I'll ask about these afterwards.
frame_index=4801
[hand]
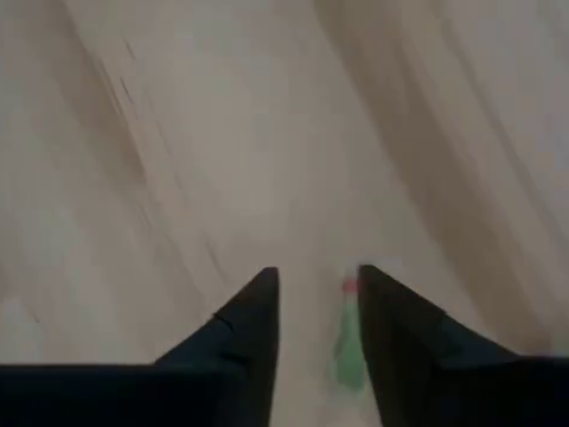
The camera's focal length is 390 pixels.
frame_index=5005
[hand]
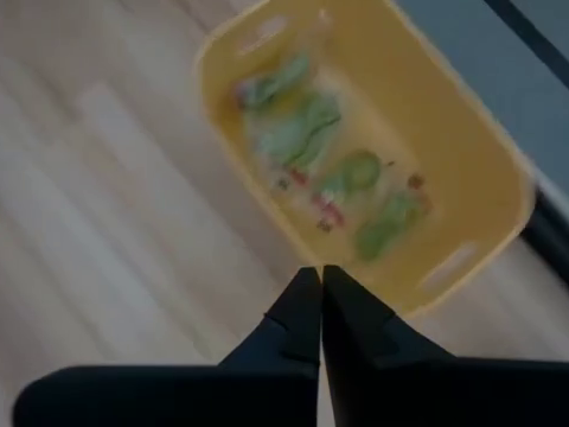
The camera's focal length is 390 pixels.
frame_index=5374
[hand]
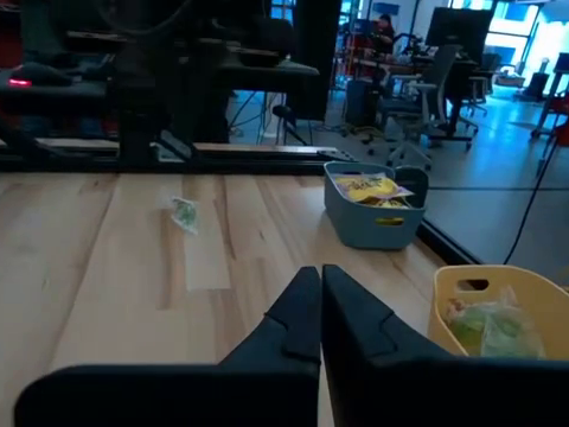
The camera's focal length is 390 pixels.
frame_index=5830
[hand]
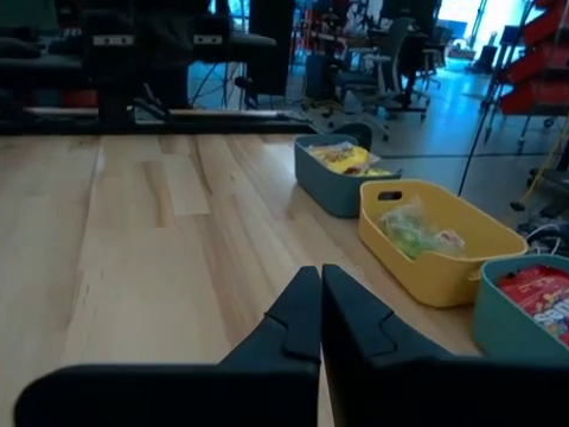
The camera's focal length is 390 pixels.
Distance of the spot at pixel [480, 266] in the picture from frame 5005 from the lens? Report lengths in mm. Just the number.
169

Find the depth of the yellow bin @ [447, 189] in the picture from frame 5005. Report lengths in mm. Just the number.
223

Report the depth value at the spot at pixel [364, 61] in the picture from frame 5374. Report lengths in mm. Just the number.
4064

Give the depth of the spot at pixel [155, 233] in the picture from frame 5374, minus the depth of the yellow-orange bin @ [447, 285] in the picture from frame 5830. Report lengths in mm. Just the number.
118

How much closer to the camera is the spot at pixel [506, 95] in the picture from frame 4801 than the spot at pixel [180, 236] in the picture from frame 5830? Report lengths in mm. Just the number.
221

